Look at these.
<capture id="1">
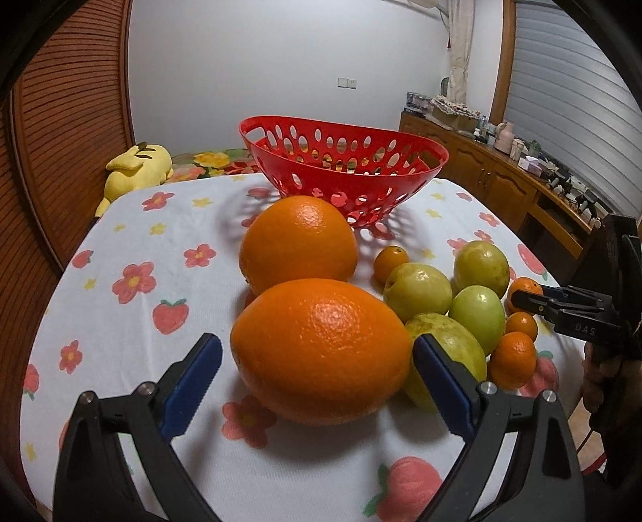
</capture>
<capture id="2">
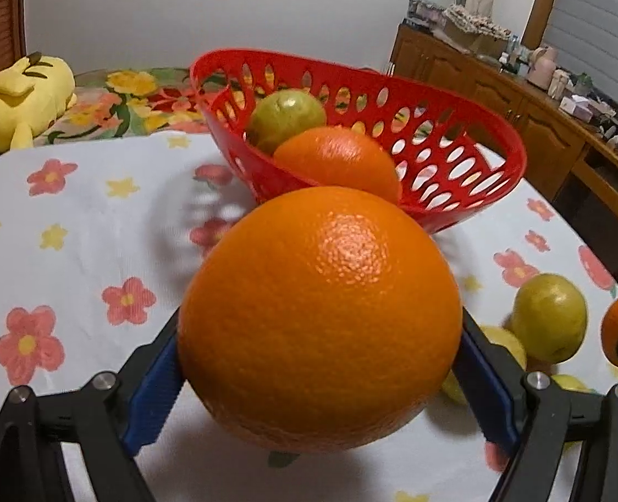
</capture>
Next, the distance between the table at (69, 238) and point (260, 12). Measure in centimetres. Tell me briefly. Around 203 centimeters, point to point.
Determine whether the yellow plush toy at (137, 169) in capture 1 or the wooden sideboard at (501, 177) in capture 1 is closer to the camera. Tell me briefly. Looks like the yellow plush toy.
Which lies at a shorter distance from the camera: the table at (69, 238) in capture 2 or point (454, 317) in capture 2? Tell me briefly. The closer one is point (454, 317) in capture 2.
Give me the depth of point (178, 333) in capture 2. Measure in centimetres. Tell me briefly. About 9 centimeters.
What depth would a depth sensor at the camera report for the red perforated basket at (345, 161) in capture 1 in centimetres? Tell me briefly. Estimated at 36 centimeters.
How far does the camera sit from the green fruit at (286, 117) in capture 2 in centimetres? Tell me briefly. About 23 centimeters.
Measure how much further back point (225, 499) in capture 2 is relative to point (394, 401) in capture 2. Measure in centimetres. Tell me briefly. 5 centimeters, approximately.
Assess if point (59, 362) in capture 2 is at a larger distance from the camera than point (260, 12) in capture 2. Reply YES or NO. NO
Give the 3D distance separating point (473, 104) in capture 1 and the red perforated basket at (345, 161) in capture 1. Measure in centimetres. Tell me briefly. Roughly 215 centimeters in a straight line.
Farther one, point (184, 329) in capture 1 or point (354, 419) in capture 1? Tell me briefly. Point (184, 329) in capture 1 lies farther out.
